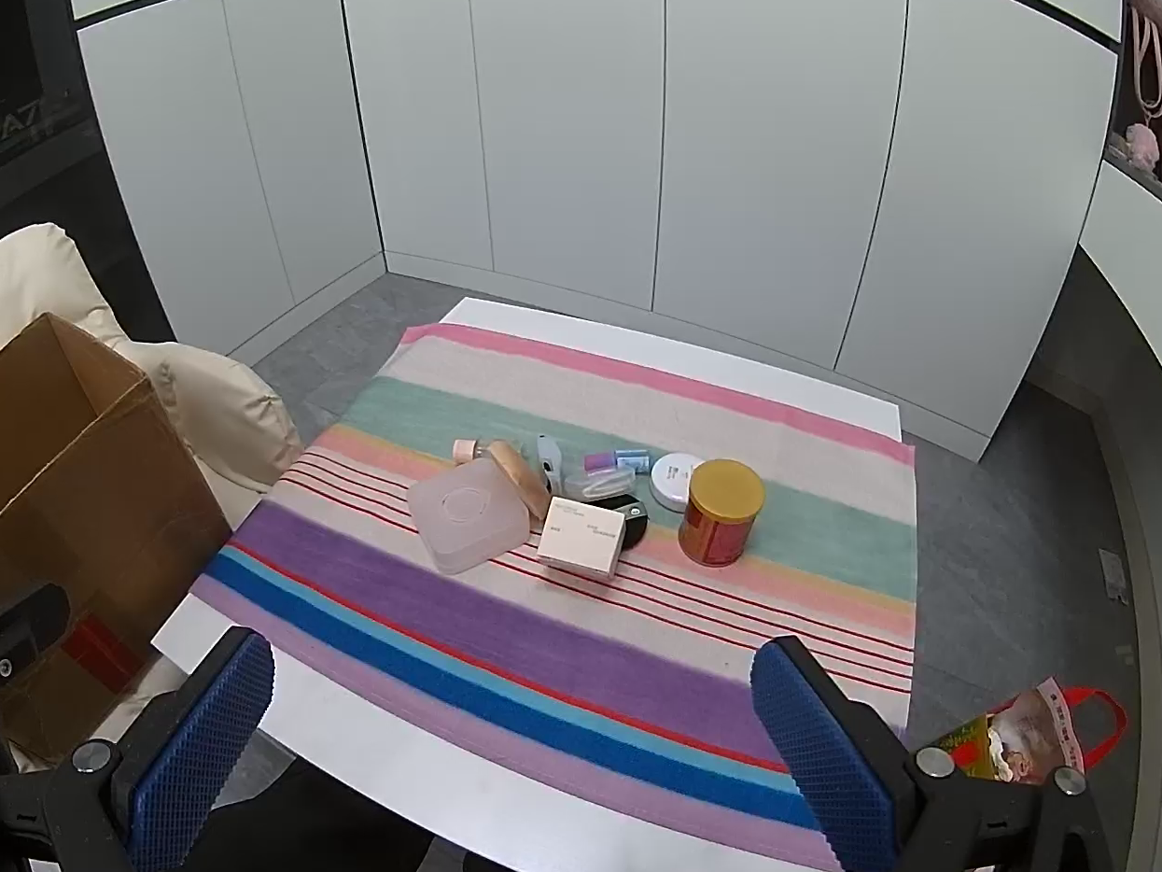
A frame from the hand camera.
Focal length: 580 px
For the white carton at pixel [583, 534], the width is 56 mm.
A straight line from the gold-lidded red jar at pixel [719, 513] to the translucent pink box at pixel [471, 515] would be 181 mm long.
The distance between the lens and the white carton at pixel [583, 534] is 378 mm.
